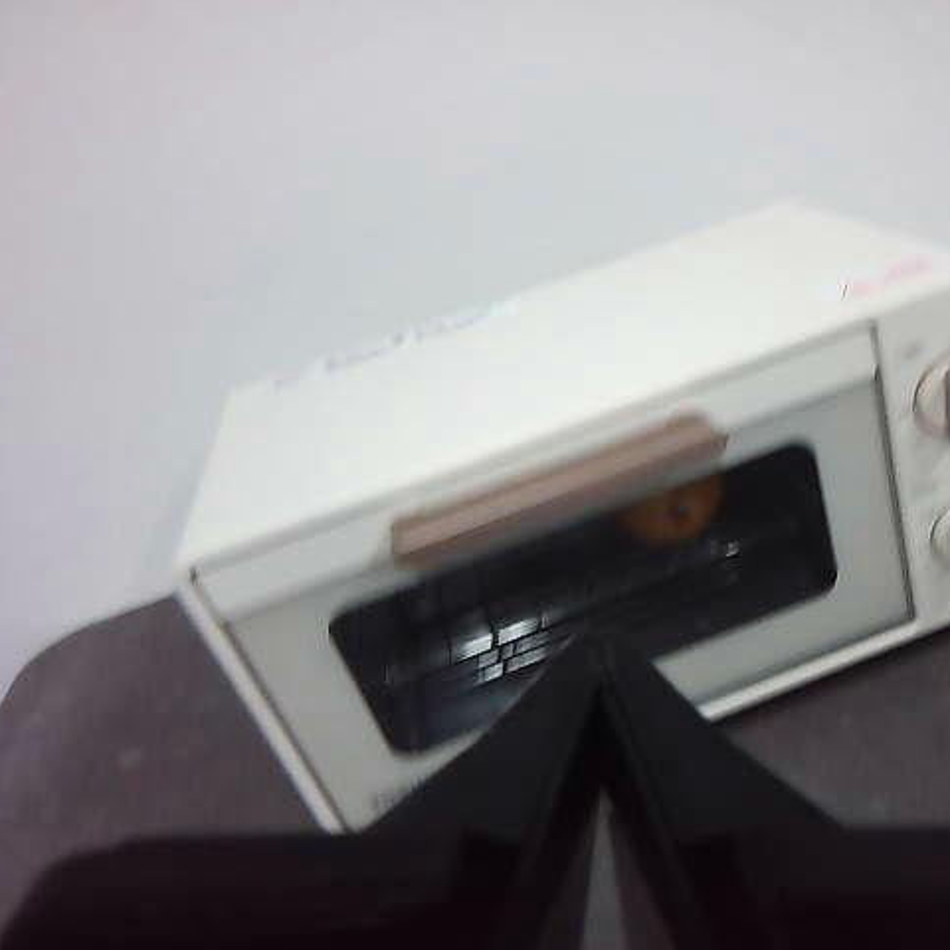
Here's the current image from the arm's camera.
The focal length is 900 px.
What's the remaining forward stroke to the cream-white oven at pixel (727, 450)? 0.257 metres
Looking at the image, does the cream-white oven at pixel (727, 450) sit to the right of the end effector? Yes
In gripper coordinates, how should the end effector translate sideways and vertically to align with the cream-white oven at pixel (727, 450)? Right 0.054 metres / down 0.052 metres
